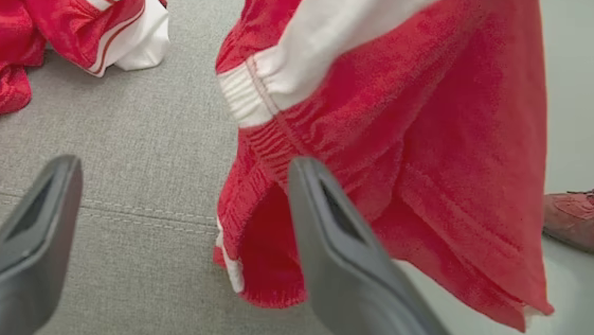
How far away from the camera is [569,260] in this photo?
0.879m

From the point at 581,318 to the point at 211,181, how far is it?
2.138 ft

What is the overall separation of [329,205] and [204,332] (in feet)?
0.802

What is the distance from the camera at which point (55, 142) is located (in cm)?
31.4

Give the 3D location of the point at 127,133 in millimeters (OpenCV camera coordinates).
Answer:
(-110, -23, 330)

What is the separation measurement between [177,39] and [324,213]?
15.07 inches

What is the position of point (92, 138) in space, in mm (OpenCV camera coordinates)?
(-132, -19, 322)

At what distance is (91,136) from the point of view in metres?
0.323

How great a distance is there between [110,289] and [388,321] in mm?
260

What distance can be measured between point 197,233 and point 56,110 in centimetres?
13.4

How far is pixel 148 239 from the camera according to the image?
0.302 m

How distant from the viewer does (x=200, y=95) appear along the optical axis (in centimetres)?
37.2

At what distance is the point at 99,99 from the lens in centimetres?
34.9

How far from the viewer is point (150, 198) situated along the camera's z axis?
30.8cm

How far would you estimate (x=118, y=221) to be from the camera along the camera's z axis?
30.0 cm

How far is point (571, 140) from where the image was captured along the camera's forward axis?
128.6 cm

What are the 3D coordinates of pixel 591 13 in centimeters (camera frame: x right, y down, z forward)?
(107.4, -57.7, 217.8)
